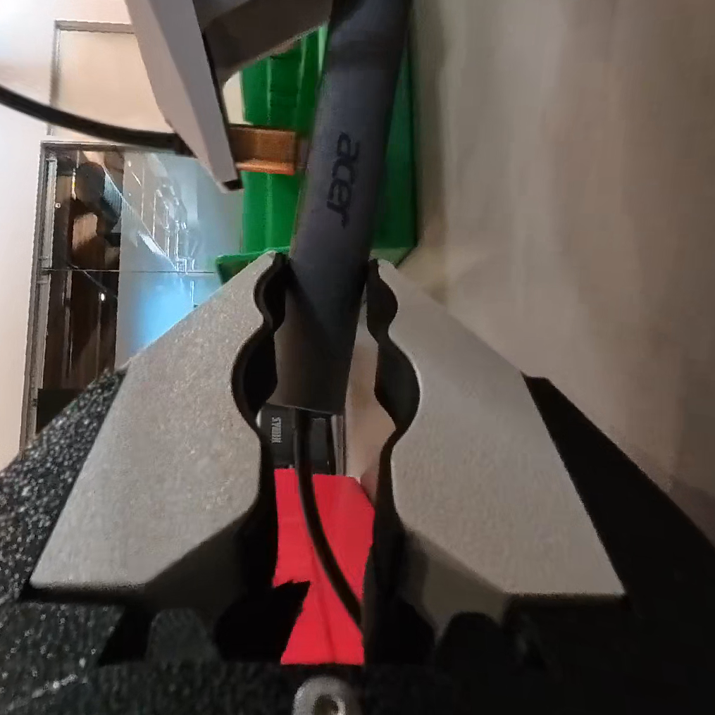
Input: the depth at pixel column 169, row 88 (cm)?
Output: About 13.1 cm.
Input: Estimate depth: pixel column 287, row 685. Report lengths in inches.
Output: About 2.1 in.
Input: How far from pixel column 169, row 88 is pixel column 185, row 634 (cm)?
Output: About 12.1 cm.
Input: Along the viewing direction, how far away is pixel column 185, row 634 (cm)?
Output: About 6.0 cm.
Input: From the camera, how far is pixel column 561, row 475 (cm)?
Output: About 8.0 cm.
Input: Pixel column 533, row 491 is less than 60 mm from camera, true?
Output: No.
